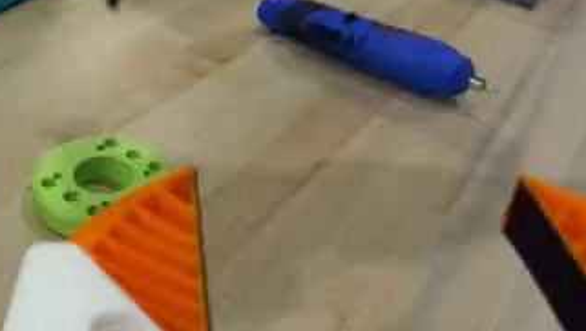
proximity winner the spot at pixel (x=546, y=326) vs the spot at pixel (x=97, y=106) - the spot at pixel (x=546, y=326)
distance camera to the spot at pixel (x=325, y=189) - 470 millimetres
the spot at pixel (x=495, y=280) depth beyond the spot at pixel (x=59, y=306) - 274 millimetres
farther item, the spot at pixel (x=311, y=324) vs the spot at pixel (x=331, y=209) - the spot at pixel (x=331, y=209)
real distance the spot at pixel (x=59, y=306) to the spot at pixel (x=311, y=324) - 231 millimetres
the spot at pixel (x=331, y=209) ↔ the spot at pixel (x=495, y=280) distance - 109 millimetres
